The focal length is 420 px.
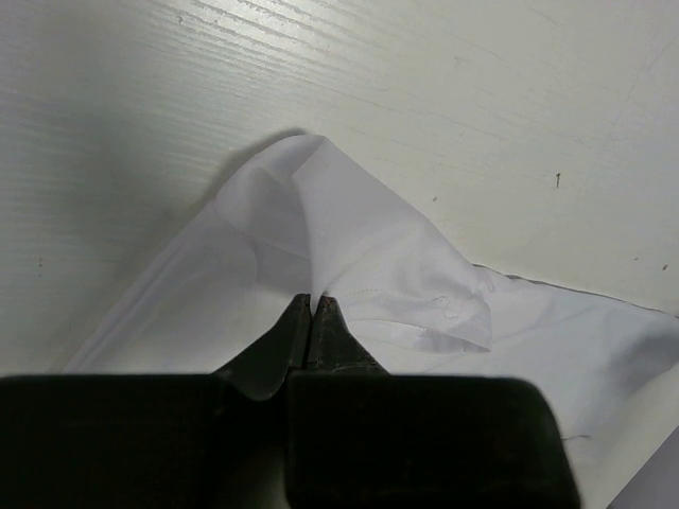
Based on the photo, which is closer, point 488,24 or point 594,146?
point 488,24

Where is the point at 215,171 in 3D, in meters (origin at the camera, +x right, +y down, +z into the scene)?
(-0.045, -0.034, 0.162)

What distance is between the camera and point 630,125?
24.9 cm

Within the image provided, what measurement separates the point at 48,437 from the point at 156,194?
13.9 cm

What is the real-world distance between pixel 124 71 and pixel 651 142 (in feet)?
1.000

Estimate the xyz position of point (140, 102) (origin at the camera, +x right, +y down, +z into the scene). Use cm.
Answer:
(-6.5, -5.3, 14.0)

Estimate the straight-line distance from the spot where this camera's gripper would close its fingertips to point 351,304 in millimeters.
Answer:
77

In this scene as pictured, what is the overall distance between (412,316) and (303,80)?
0.149 meters

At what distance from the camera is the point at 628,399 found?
50.3cm

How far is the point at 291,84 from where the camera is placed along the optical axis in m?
0.157

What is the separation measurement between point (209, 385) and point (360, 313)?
0.640ft

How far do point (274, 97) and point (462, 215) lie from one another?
0.124 metres

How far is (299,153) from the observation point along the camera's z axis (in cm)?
17.1

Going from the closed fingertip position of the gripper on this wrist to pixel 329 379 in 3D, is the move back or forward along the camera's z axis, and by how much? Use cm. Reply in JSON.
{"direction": "back", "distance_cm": 11.5}

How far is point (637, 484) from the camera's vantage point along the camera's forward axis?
29.35 inches

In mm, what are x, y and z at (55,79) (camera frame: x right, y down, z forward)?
(-86, -56, 128)

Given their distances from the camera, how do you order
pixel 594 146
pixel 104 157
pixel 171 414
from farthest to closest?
pixel 594 146, pixel 104 157, pixel 171 414

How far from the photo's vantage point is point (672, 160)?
11.23 inches

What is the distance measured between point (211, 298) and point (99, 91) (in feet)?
0.315

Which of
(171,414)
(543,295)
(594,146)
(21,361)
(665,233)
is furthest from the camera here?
(665,233)

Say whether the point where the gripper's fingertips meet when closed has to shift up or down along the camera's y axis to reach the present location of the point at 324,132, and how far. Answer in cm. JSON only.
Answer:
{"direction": "up", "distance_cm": 6.9}

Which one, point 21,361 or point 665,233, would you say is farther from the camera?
point 665,233

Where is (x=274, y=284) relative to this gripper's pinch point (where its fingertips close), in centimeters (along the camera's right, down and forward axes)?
(-2.3, -0.4, 5.4)

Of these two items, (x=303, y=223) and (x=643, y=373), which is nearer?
(x=303, y=223)

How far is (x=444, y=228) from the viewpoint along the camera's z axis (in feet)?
0.750

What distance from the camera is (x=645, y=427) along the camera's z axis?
599 mm

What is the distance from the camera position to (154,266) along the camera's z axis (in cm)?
17.2
